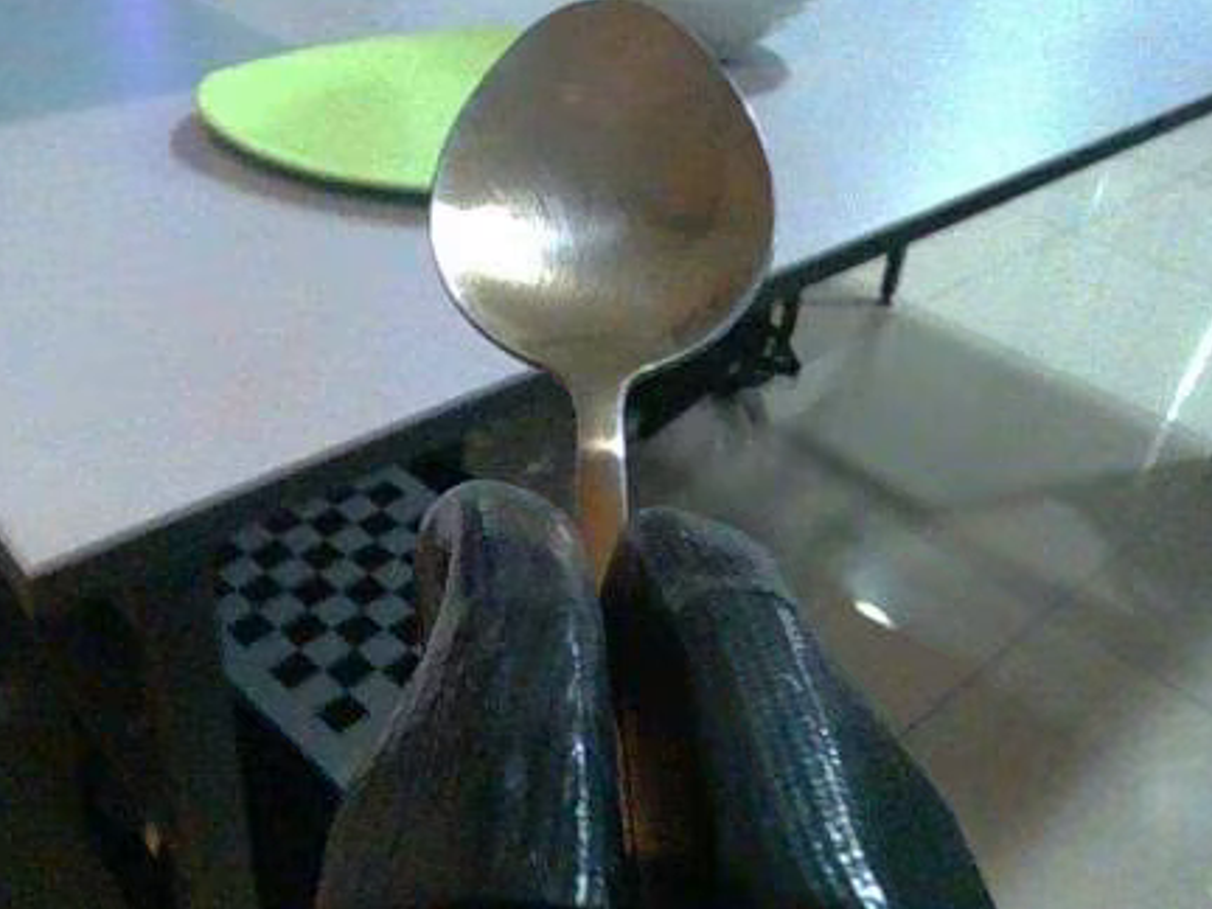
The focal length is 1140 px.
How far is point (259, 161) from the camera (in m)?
0.53
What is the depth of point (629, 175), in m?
0.14
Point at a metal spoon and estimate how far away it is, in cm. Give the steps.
Pixel: (601, 197)
Opposite edges: (491, 341), (772, 193)
Apparent size = sqrt((772 - 491)^2 + (341 - 193)^2) = 318 px
True size ≈ 3.9 cm
Depth = focal length * true size / apparent size = 1140 * 3.9 / 318 = 14.0 cm
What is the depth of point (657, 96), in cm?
14.1
